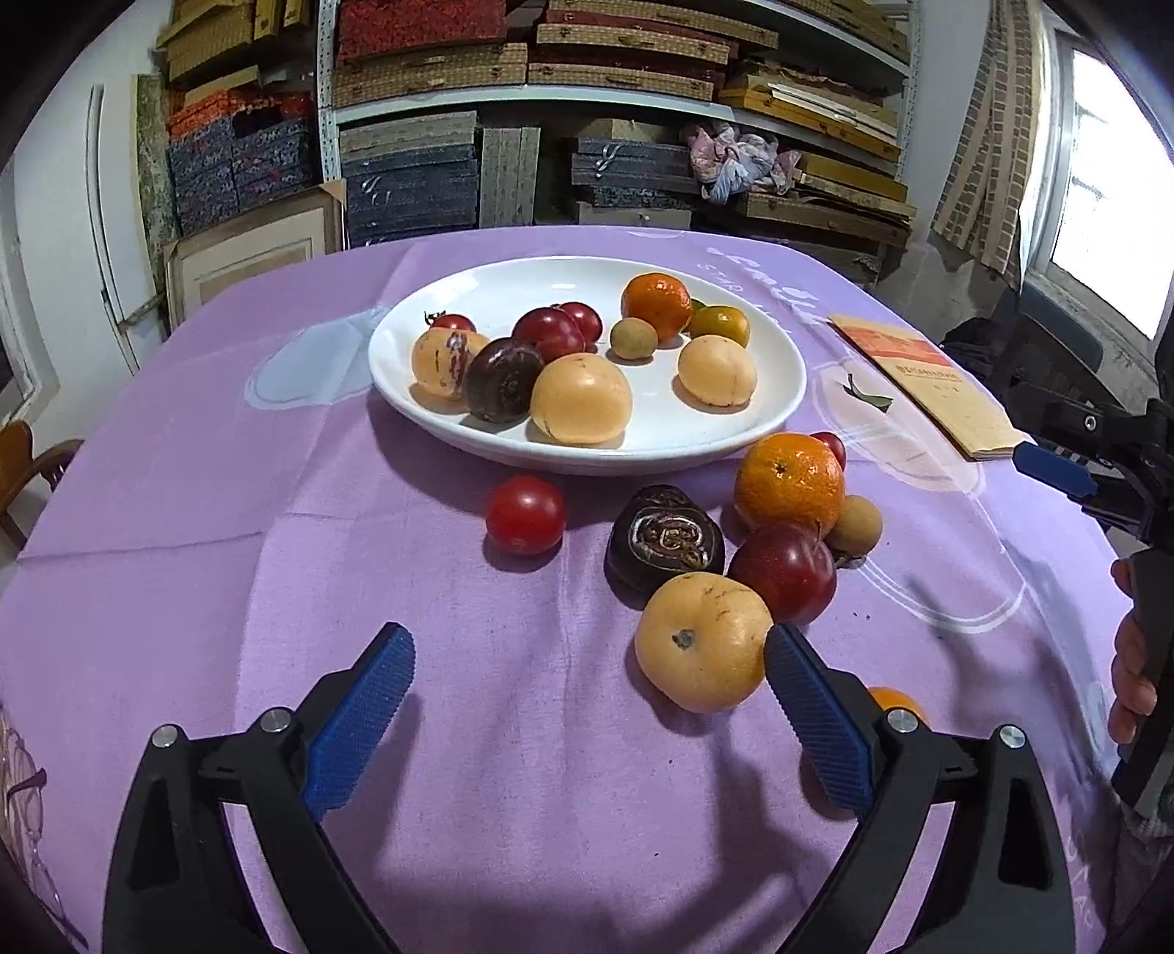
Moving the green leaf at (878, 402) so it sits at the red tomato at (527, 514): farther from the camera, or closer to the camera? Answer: Closer.
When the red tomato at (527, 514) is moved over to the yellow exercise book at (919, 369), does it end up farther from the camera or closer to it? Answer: Farther.
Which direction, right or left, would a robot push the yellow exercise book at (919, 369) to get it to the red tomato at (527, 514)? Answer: Left.
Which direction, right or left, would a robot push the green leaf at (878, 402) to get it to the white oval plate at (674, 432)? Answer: Left.
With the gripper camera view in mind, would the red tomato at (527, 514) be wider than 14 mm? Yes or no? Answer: Yes.
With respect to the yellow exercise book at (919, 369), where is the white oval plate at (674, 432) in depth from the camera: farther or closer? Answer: Closer.
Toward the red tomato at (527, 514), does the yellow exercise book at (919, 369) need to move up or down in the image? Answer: Down.
